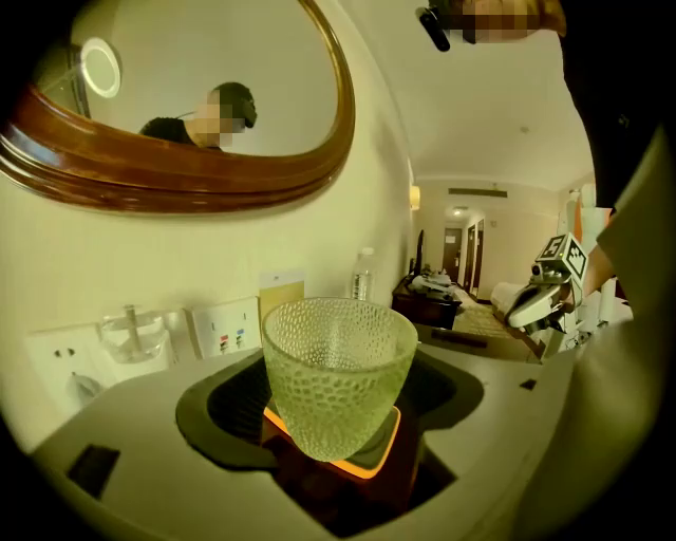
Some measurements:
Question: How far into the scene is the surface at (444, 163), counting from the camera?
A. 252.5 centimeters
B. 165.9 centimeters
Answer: A

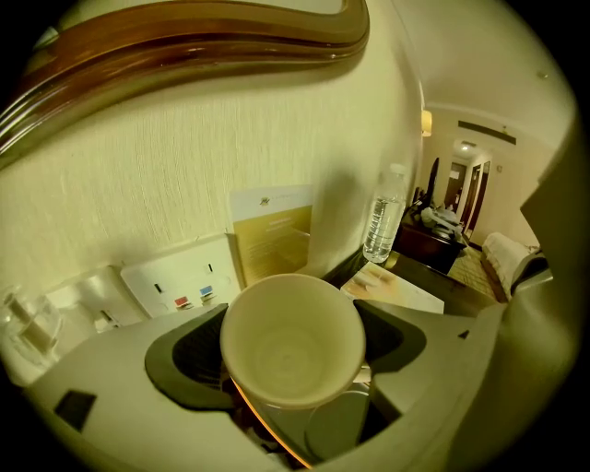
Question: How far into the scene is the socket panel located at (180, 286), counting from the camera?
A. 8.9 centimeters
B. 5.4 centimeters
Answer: A

